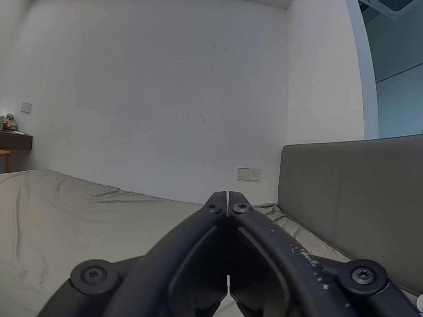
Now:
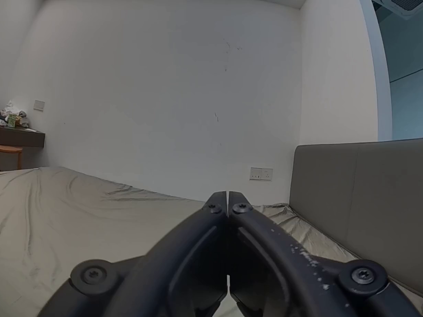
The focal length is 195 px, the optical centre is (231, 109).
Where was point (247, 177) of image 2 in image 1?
[234, 178]
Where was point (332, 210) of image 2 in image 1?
[319, 209]
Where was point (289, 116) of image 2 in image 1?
[276, 117]
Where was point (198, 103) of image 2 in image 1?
[184, 104]
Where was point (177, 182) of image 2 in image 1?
[165, 184]
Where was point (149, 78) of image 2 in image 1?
[136, 79]
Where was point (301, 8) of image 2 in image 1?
[288, 8]
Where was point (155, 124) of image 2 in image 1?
[141, 126]
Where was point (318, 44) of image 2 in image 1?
[305, 44]
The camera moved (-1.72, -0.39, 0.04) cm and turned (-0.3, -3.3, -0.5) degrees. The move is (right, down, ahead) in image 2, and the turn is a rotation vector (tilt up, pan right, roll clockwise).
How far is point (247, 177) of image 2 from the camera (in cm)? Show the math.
Same point in image 1: (234, 178)
Lens distortion: small
Without the rotation = (234, 178) rotated by (0.3, 3.3, 0.5) degrees = (245, 177)
Parallax in x = 245 - 247 = -2 px, too small to triangulate
Depth ≈ 142.4 cm
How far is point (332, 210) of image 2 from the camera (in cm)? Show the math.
Same point in image 1: (319, 209)
Lens distortion: too large to triangulate
Depth ≈ 81.4 cm
